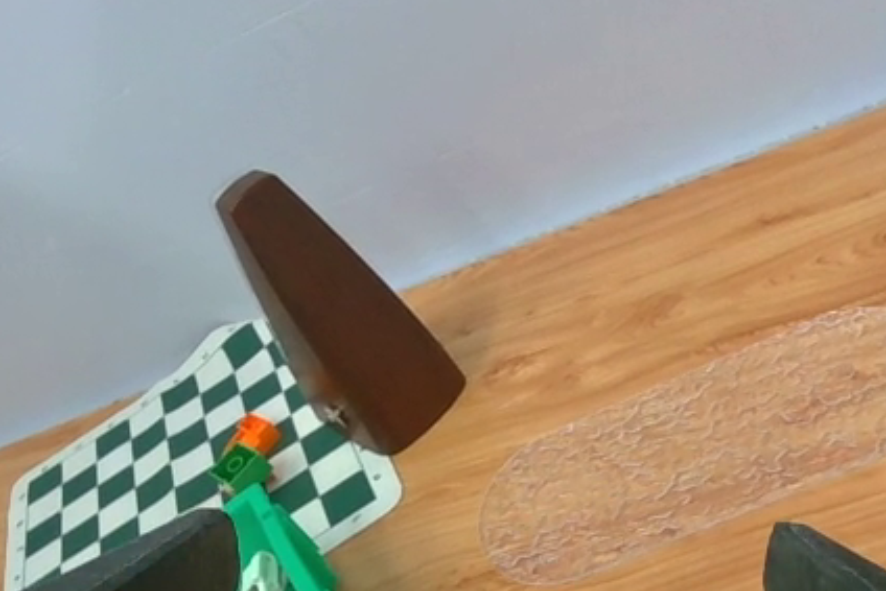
Q: How much lateral travel brings the tool tip in line with the green tray seen at 266,523? Reply in plain English.
A: Estimate: 5.9 inches to the left.
Q: How far forward must the end effector still travel before its fingertips come level with the green tray seen at 266,523? Reply in plain English.
A: About 8.2 inches along the axis.
